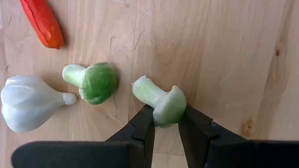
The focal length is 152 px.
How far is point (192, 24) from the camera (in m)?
0.100
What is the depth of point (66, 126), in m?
0.117
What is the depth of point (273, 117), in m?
0.110
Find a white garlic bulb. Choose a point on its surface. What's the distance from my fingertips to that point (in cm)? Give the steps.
Where the fingertips would meet: at (164, 112), depth ≈ 11.0 cm
White garlic bulb: at (28, 101), depth ≈ 8.6 cm
Forward = object depth - fingertip depth = 8.6 - 11.0 = -2.4 cm
Right of the fingertips ≈ -8.0 cm
Down from the fingertips ≈ -1.0 cm
Total distance = √(forward² + right² + down²) = √((-2.4)² + (-8.0)² + (-1.0)²) = 8.4 cm
